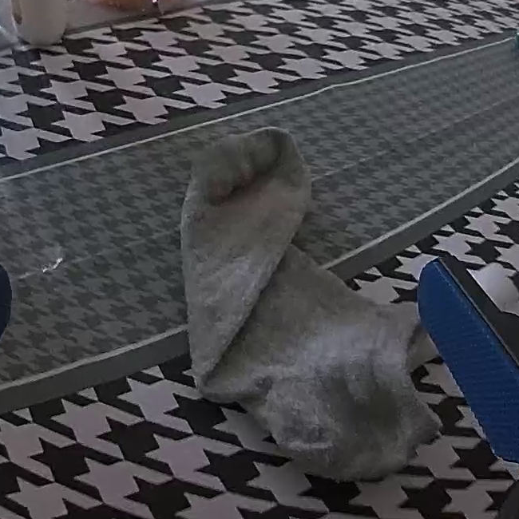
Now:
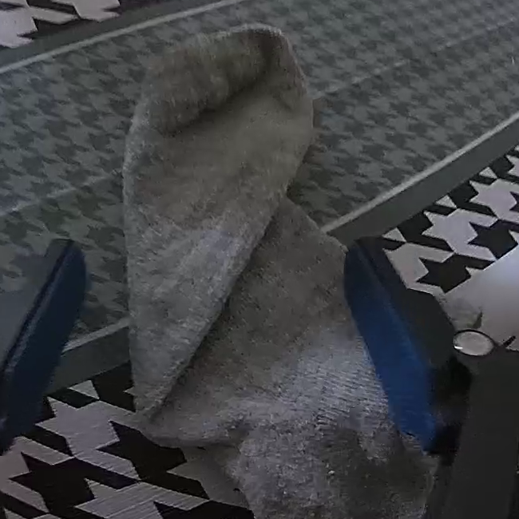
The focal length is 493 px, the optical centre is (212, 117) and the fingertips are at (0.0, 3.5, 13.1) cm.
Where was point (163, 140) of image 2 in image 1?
[208, 206]
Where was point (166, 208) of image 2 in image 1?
[212, 250]
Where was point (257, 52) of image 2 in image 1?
[272, 146]
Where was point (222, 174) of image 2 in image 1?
[250, 227]
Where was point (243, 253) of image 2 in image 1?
[265, 275]
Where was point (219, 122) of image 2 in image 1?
[247, 194]
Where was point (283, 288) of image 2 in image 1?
[293, 300]
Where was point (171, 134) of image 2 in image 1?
[213, 203]
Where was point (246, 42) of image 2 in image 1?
[264, 139]
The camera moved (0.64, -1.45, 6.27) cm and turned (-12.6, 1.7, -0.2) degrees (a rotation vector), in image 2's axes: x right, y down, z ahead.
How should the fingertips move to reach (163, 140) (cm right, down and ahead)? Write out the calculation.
Same point in image 1: (208, 206)
Lens distortion: small
With the camera's turn undone = (208, 206) rotated by (12.6, -1.7, 0.2) degrees = (193, 97)
Parallax in y = 97 - 140 = -43 px
Pixels from centre = 97 - 117 = -20 px
Depth = (focal length · move down - pixels from centre · move ahead) / parallax = (493 · (-1.45) - (-20) · 6.27) / (-43) = (-714.85 - (-125.4)) / (-43) = -589.45 / (-43) = 13.7 cm
Right of the camera = (x - centre x) · depth / focal length = (163 - 212) · 13.7 / 493 = -1.4 cm
Down from the camera = (y - centre y) · depth / focal length = (140 - 117) · 13.7 / 493 = 0.6 cm
Offset = (right, down, depth) - fingertips = (-1.4, 0.6, 13.7) - (0.0, 3.5, 13.1) = (-1.4, -2.9, 0.6) cm
If I closed now, would that point be between the fingertips? no
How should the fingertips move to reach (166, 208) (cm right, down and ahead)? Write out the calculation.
Same point in image 1: (212, 250)
Lens distortion: small
With the camera's turn undone = (212, 250) rotated by (12.6, -1.7, 0.2) degrees = (197, 139)
Parallax in y = 139 - 208 = -69 px
Pixels from centre = 139 - 117 = 22 px
Depth = (focal length · move down - pixels from centre · move ahead) / parallax = (493 · (-1.45) - 22 · 6.27) / (-69) = (-714.85 - 137.94) / (-69) = -852.79 / (-69) = 12.4 cm
Right of the camera = (x - centre x) · depth / focal length = (166 - 212) · 12.4 / 493 = -1.2 cm
Down from the camera = (y - centre y) · depth / focal length = (208 - 117) · 12.4 / 493 = 2.3 cm
Offset = (right, down, depth) - fingertips = (-1.2, 2.3, 12.4) - (0.0, 3.5, 13.1) = (-1.2, -1.2, -0.7) cm
If I closed now, would that point be between the fingertips? maybe
